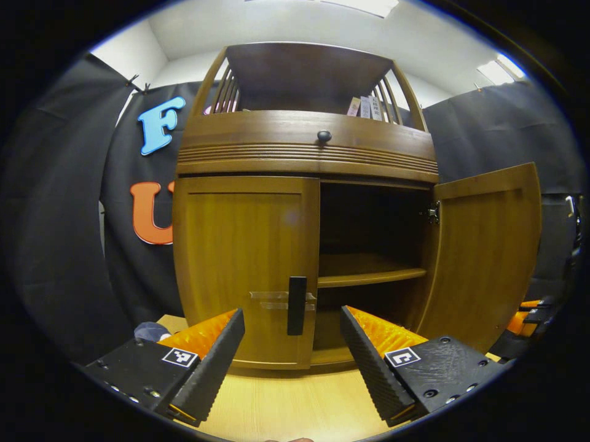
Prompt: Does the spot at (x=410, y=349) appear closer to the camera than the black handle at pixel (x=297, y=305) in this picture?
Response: Yes.

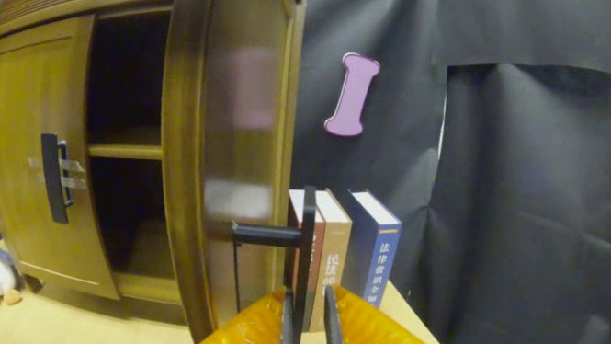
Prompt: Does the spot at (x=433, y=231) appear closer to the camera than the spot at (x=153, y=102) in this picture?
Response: No.

